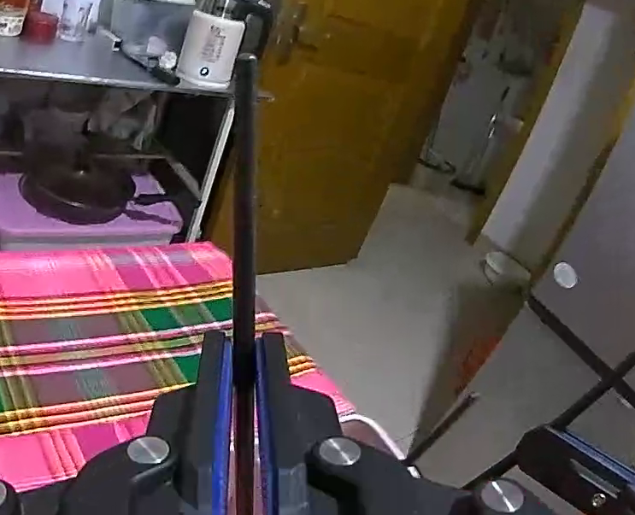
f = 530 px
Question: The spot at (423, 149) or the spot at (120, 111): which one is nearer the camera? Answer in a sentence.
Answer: Between the spot at (120, 111) and the spot at (423, 149), the nearer to the camera turns out to be the spot at (120, 111).

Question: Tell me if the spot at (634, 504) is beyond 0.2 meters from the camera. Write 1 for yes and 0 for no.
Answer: 0

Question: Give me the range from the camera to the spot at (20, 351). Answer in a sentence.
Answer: In this image, the depth of the spot at (20, 351) is roughly 0.41 meters.

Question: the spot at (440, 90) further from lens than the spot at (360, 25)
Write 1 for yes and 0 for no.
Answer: 1

